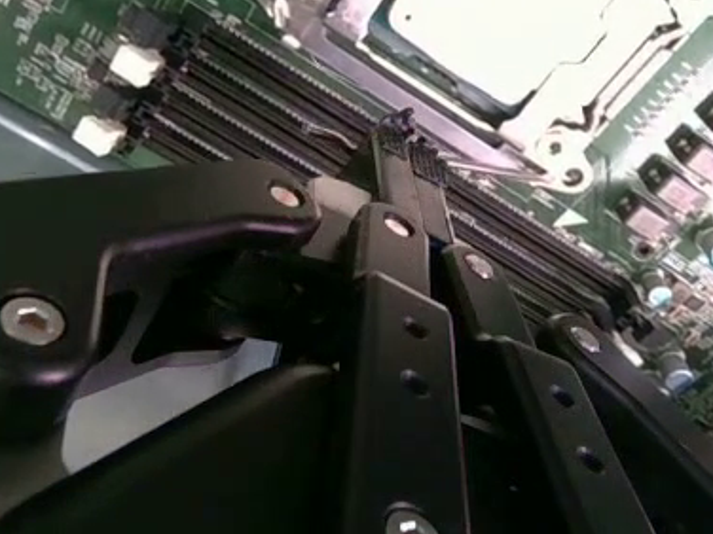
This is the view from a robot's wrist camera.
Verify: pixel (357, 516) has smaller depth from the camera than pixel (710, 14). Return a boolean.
true
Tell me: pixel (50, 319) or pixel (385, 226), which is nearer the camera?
pixel (50, 319)
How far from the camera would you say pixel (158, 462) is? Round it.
3 inches
